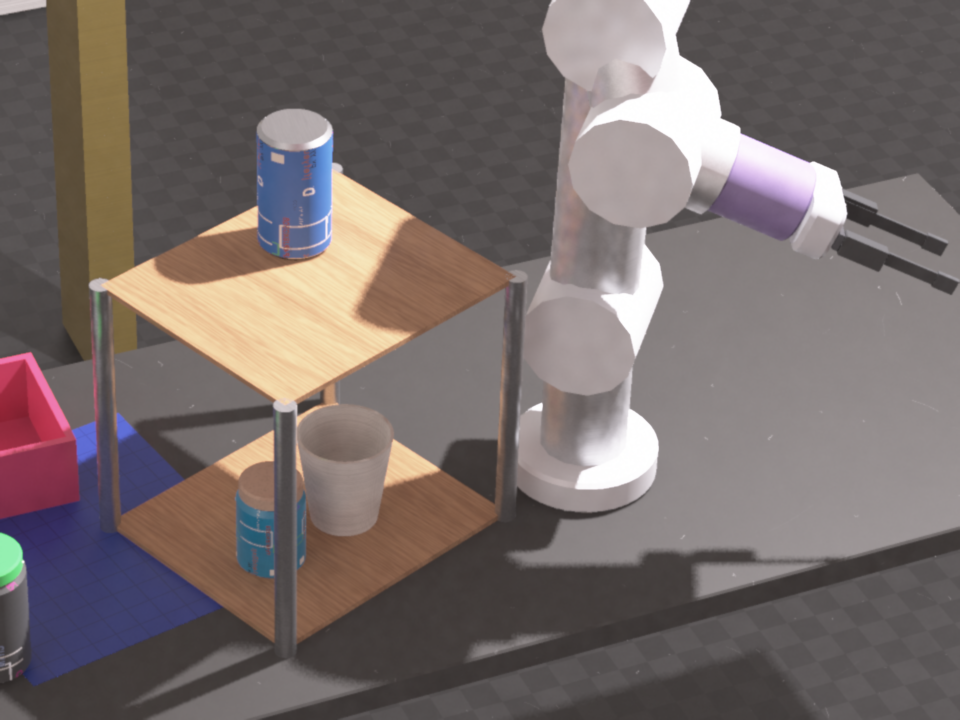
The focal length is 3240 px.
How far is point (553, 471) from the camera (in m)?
3.034
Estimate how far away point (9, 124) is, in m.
5.061
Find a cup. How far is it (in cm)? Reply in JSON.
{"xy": [344, 466], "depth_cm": 292.7}
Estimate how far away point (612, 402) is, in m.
3.007
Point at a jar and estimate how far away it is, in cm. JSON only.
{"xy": [262, 520], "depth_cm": 289.3}
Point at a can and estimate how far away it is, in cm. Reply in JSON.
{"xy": [294, 184], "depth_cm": 282.9}
